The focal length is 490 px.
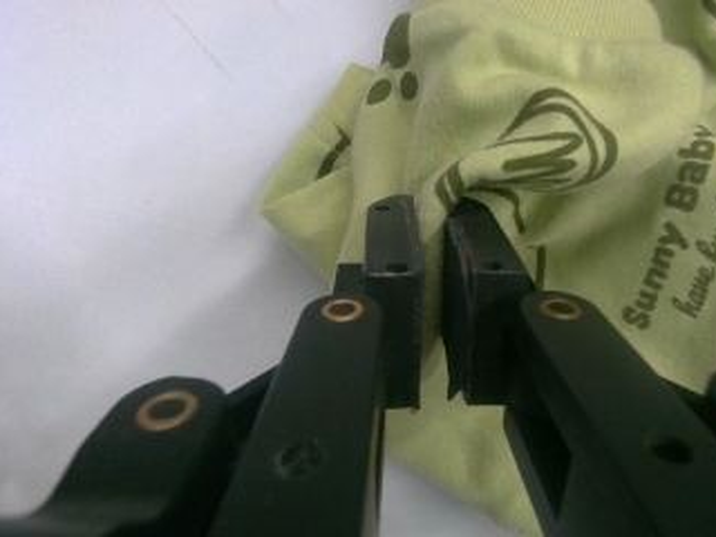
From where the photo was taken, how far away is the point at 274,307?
0.472 ft

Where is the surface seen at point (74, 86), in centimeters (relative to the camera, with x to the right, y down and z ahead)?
(-8.8, -5.7, 15.9)

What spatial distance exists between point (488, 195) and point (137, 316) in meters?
0.103

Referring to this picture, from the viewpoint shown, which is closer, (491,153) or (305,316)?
(305,316)

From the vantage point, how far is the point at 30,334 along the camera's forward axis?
141 millimetres

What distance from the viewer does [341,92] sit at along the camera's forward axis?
0.516ft

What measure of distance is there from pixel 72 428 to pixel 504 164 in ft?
0.424

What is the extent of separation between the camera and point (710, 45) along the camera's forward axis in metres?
0.142

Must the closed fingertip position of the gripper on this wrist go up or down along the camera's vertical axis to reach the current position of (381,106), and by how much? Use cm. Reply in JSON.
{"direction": "up", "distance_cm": 3.8}

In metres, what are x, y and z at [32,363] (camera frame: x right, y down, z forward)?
(-0.088, 0.026, 0.139)

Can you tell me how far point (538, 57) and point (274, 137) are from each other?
0.085m

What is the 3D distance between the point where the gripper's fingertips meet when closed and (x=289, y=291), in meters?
0.052

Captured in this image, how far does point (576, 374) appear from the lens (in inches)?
2.37

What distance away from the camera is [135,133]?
6.13 inches

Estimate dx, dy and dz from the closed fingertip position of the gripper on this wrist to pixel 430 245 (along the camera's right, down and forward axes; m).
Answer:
(0.001, 0.000, -0.010)

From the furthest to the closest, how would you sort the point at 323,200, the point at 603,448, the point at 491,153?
the point at 323,200 → the point at 491,153 → the point at 603,448

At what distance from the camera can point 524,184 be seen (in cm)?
10.1

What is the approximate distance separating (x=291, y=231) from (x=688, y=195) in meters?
0.096

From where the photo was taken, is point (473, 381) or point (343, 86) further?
point (343, 86)

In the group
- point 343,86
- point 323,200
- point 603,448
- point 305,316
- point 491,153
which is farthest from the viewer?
point 343,86

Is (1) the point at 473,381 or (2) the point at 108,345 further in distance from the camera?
(2) the point at 108,345

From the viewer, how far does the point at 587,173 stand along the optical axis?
0.098 m

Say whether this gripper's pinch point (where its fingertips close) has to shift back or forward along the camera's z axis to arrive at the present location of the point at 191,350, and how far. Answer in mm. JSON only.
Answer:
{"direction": "forward", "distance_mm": 34}

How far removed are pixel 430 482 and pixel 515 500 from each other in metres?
0.034

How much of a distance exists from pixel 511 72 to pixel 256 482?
3.61 inches

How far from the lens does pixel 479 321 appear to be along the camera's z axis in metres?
0.079

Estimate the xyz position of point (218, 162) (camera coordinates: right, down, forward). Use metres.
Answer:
(-0.043, -0.033, 0.154)
